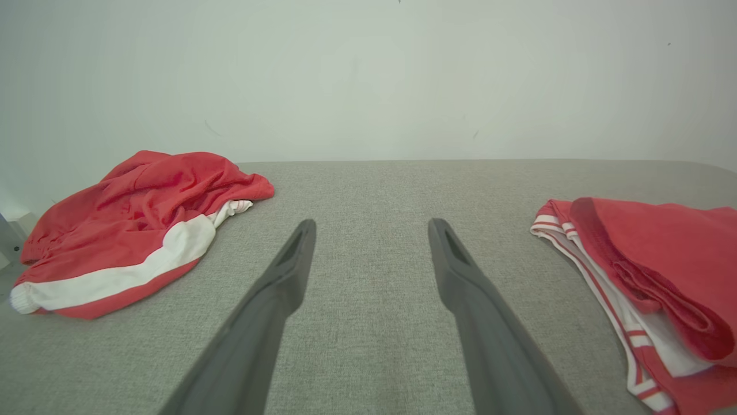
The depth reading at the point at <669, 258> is 19.8 centimeters.
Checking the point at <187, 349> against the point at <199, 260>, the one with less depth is the point at <187, 349>.
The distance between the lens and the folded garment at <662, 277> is 18.1 centimeters.
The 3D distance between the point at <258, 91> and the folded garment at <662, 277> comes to 65.4 centimeters.
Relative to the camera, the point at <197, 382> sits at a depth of 5.3 centimeters.
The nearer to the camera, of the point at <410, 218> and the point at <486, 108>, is the point at <410, 218>.
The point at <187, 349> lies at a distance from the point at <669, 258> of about 36.1 centimeters.
